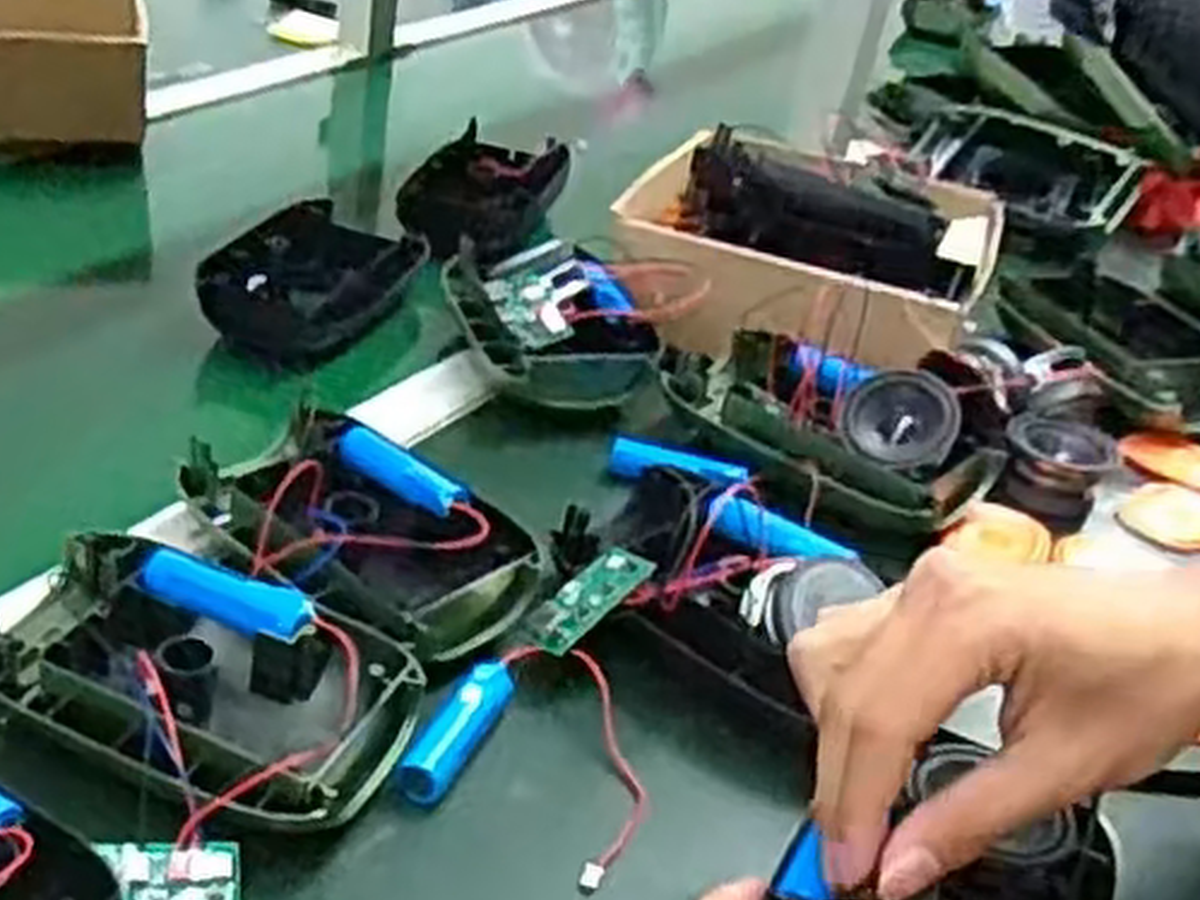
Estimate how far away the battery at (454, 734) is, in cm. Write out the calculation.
Edge pixels: (506, 659), (405, 801)
Real span ≈ 6.5 cm
Apparent span = √((506 - 405)² + (801 - 659)²) = 174 px
Focal length ≈ 1380 px
Depth = focal length · real span / apparent span = 1380 · 6.5 / 174 = 51.6 cm
